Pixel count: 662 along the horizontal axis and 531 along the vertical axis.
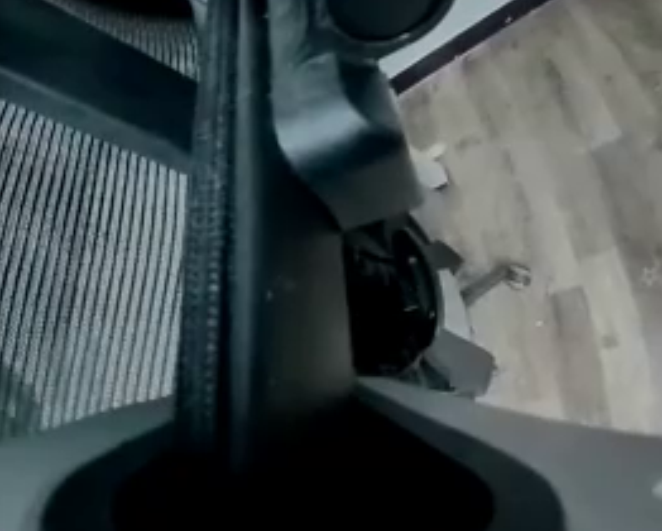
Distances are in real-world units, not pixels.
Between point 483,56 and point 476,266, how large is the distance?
26.27 inches

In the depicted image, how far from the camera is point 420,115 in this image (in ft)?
4.06

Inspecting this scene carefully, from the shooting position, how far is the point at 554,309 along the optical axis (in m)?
0.90

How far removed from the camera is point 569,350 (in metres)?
0.86

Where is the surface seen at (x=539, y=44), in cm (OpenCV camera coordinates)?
(64.2, -62.7, 96.1)

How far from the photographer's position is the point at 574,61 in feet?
2.92

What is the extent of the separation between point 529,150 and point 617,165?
0.24 meters

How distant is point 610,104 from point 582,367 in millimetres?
647

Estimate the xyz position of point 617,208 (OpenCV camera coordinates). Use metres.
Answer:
(0.688, -0.112, 0.814)

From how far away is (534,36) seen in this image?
0.97 metres

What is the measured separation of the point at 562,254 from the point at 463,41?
0.70 meters

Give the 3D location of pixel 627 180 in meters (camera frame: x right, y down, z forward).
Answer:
(0.718, -0.175, 0.800)

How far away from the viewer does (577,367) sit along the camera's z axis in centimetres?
83.8

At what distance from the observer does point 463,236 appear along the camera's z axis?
108.9 cm

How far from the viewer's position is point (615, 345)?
79.0 cm

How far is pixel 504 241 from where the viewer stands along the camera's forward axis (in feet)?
3.30

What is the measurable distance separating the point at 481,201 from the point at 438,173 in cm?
16.1

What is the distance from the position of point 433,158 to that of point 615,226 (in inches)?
22.38
